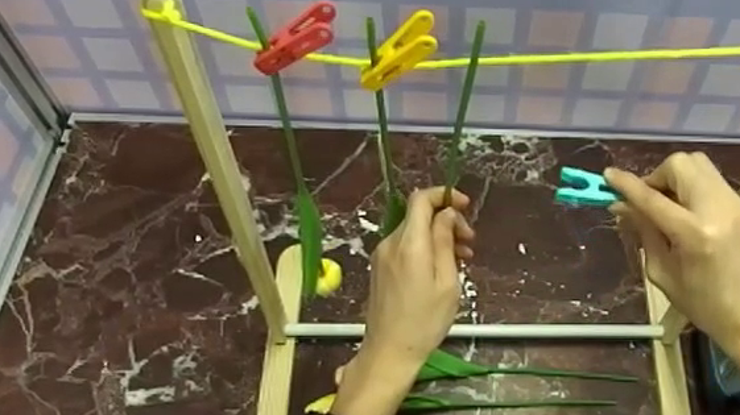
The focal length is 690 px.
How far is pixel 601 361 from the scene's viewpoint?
2.412 feet

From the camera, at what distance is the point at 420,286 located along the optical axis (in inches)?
18.70

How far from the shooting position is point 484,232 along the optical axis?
84.4cm

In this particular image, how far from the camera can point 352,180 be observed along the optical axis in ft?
2.967

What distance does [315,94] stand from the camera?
95.8 cm

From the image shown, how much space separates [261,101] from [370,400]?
616 mm

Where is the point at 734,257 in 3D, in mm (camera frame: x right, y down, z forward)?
(218, 29, 390)

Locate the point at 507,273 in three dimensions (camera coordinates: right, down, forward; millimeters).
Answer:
(163, 78, 804)

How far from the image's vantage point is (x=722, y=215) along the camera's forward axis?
388 mm

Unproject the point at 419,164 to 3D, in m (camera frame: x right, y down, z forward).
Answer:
(0.065, -0.055, 0.907)

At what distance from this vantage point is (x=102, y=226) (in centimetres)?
88.0

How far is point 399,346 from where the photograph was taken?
1.548 ft

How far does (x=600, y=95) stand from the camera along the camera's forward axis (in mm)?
892
